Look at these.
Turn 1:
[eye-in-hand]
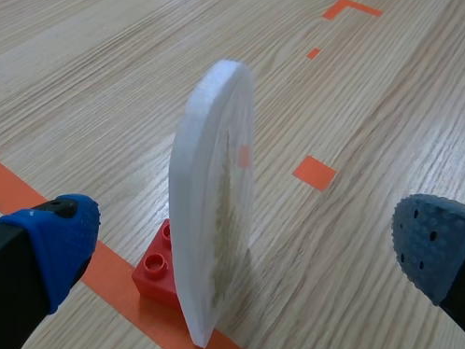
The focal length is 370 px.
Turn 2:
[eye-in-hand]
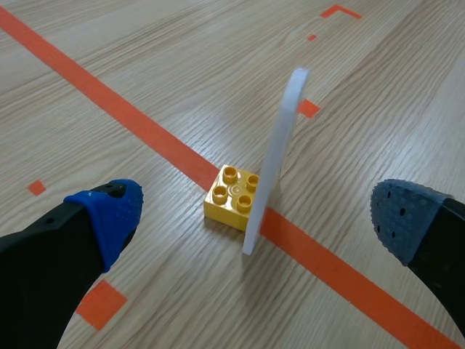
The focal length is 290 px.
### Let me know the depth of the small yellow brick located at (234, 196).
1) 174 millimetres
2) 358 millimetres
1)

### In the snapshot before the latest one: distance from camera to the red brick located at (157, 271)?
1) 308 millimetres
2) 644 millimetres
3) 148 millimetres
3)

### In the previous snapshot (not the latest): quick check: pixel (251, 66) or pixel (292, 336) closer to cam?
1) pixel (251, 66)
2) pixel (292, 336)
2)

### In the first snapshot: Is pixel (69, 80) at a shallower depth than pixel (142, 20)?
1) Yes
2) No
1)

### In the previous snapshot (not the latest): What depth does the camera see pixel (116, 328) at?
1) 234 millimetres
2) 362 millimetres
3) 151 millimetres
3)

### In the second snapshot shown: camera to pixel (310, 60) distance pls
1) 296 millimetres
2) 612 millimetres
1)

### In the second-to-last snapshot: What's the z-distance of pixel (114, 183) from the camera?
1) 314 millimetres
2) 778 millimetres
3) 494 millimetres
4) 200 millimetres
4)

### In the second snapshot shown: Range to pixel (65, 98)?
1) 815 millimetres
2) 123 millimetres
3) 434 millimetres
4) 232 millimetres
4)

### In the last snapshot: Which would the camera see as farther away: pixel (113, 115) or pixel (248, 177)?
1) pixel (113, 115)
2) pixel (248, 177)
1)

